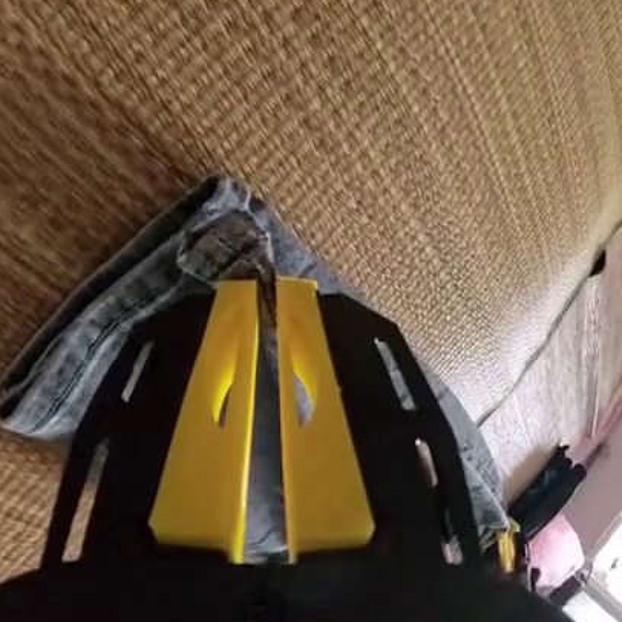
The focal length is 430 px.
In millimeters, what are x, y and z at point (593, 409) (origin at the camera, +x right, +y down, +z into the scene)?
(822, 297, 1101)

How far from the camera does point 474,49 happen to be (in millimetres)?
268

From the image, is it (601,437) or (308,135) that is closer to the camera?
(308,135)

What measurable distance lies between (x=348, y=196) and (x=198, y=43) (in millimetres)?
130

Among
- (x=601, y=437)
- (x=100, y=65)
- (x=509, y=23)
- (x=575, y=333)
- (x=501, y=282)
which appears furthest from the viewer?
(x=601, y=437)

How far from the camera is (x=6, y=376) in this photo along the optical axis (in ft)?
0.63

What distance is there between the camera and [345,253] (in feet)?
0.93

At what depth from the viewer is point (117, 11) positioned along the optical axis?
0.15 metres

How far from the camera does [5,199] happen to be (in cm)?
16.2

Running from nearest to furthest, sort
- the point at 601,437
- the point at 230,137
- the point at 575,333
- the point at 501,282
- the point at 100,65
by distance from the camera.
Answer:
the point at 100,65 < the point at 230,137 < the point at 501,282 < the point at 575,333 < the point at 601,437

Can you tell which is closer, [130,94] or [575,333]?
[130,94]

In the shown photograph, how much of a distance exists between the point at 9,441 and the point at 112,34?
23.1 centimetres

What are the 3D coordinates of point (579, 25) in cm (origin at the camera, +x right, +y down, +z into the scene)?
(27.9, -27.7, 32.9)

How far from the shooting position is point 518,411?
0.65 m

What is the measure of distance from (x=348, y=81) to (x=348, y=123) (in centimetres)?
2.5

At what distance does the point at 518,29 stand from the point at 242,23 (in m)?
0.24

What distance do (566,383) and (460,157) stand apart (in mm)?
662

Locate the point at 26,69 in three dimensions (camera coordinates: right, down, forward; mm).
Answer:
(-122, -103, 142)

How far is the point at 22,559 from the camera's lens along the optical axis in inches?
10.01

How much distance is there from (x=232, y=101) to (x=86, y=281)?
11.7 centimetres

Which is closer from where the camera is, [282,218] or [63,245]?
[63,245]

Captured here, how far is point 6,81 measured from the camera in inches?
5.49

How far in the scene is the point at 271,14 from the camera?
187 millimetres
